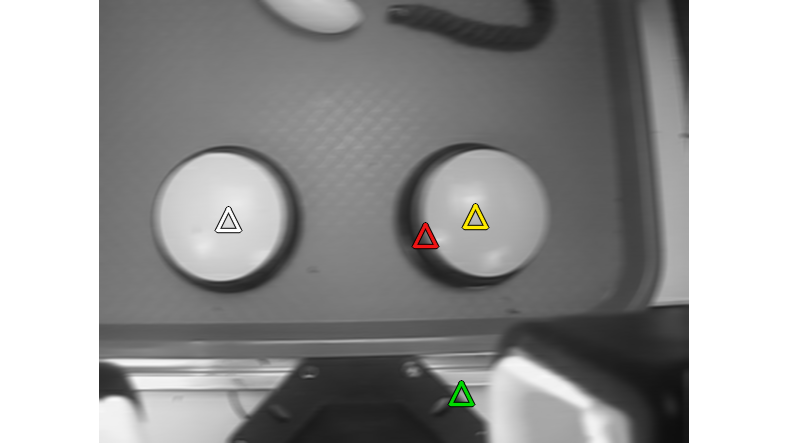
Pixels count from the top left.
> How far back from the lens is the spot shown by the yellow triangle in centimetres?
That's 27.7 cm.
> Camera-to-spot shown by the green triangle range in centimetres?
Its depth is about 30.6 cm.
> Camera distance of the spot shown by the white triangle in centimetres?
25.8 cm or so.
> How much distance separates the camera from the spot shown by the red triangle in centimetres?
Around 27.8 cm.
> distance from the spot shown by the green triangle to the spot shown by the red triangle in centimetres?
10.6 cm or so.
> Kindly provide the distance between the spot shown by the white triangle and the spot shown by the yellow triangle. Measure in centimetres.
Estimated: 13.9 cm.
